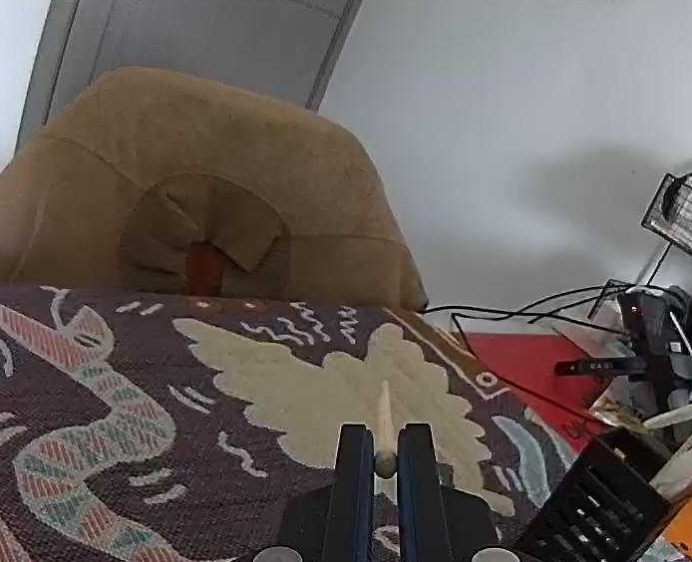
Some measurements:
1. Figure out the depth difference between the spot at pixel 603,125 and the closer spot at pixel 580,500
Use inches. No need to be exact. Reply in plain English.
29 inches farther.
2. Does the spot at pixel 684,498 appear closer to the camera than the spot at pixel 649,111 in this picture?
yes
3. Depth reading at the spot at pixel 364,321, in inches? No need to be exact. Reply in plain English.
Approximately 26 inches.
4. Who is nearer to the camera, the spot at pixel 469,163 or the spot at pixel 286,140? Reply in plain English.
The spot at pixel 286,140 is nearer.
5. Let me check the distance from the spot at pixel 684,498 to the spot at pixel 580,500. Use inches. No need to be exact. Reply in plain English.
My estimate is 3 inches.
